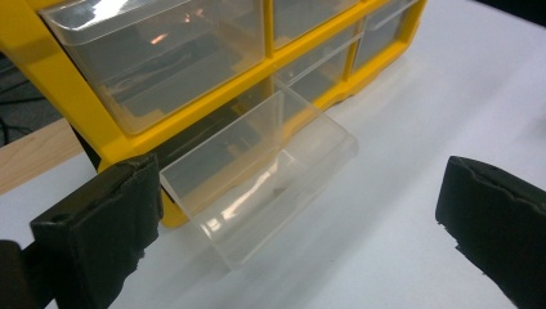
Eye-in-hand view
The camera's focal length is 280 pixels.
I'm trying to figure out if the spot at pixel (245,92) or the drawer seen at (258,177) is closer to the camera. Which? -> Going with the spot at pixel (245,92).
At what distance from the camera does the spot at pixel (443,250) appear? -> About 24.8 cm from the camera.
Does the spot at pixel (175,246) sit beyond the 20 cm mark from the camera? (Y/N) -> Y
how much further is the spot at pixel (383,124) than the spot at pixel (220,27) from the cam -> Roughly 16.5 cm farther from the camera.
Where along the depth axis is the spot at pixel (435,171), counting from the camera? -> I'd estimate 29.4 cm.
